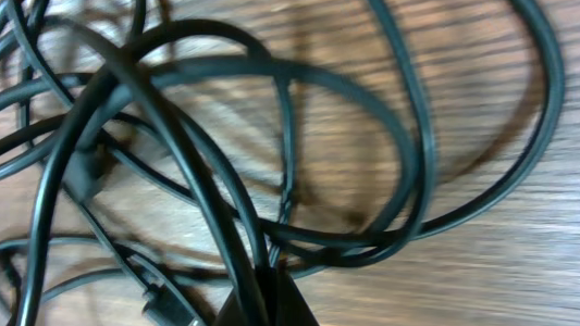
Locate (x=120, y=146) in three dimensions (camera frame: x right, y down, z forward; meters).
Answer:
(-0.053, -0.005, 0.106)

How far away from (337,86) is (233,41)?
1.06 inches

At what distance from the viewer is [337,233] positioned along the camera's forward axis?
10.5 centimetres

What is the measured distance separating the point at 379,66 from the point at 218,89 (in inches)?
1.60

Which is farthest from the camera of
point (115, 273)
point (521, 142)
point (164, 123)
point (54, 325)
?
point (54, 325)

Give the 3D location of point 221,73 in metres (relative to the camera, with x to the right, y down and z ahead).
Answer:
(-0.016, -0.021, 0.083)

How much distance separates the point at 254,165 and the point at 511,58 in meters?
0.066

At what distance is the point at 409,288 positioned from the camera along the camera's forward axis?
10.9cm

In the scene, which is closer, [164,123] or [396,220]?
[164,123]

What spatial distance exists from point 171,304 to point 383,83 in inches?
4.34

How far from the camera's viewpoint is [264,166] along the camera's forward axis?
0.328 feet

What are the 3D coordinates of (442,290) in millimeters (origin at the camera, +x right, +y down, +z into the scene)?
(44, 37, 106)

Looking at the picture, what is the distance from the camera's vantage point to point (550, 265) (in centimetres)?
9.5

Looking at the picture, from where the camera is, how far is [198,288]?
0.131 m

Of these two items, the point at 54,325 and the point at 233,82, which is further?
the point at 54,325

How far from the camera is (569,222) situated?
8.9 cm

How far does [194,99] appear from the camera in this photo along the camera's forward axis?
0.095 m

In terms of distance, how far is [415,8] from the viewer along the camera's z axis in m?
0.074

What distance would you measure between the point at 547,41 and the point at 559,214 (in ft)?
0.139

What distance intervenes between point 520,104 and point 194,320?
0.126m

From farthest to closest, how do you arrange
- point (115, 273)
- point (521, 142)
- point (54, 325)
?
point (54, 325), point (115, 273), point (521, 142)

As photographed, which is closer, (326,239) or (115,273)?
(326,239)

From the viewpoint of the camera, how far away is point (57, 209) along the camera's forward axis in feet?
0.423
